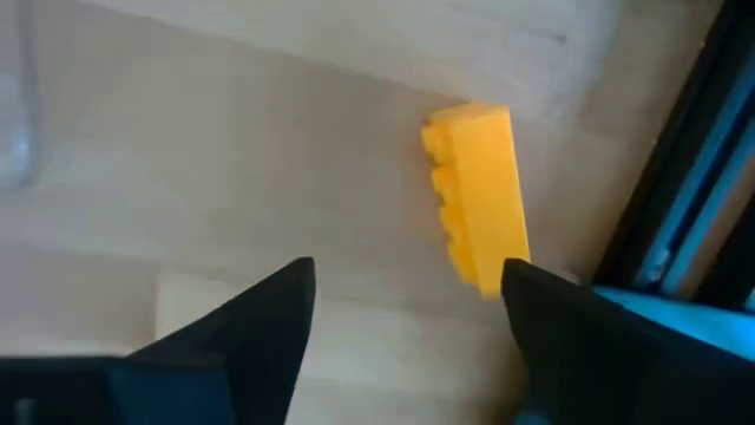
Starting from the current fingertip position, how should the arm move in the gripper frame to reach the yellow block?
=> Right by 2.4 cm / up by 1.6 cm / forward by 2.5 cm.
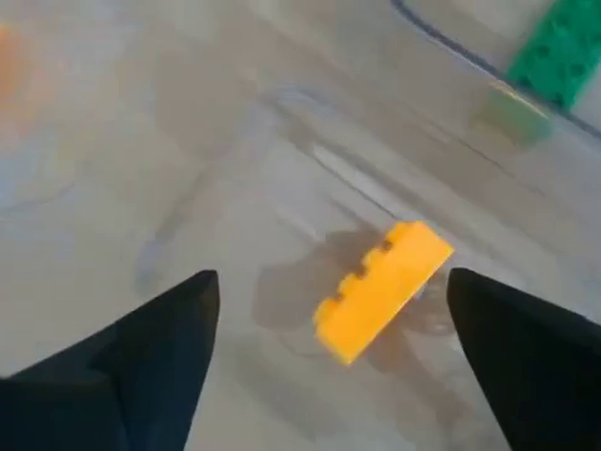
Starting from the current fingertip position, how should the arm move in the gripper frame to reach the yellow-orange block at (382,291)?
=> Right by 2.2 cm / down by 2.0 cm / forward by 3.4 cm.
